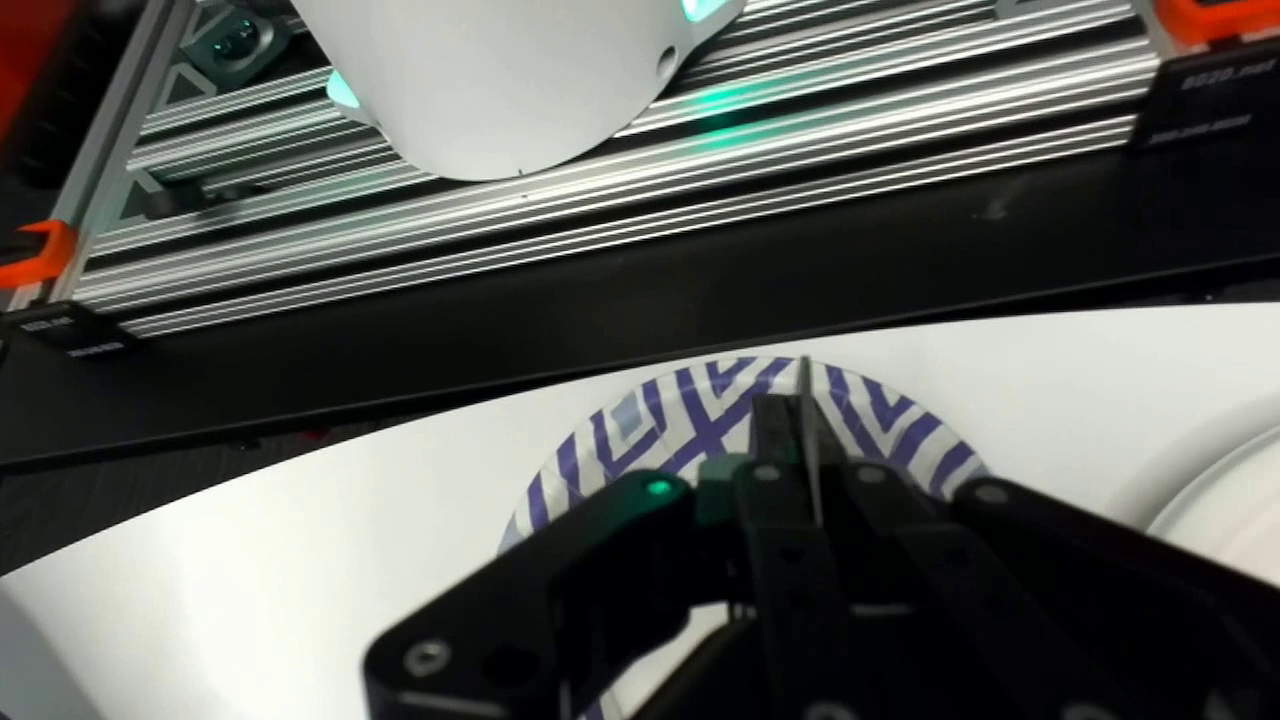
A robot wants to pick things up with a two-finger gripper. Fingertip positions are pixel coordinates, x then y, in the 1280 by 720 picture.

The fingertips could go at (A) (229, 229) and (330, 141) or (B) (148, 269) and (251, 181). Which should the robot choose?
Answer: B

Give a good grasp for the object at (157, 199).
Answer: [[177, 265], [231, 179]]

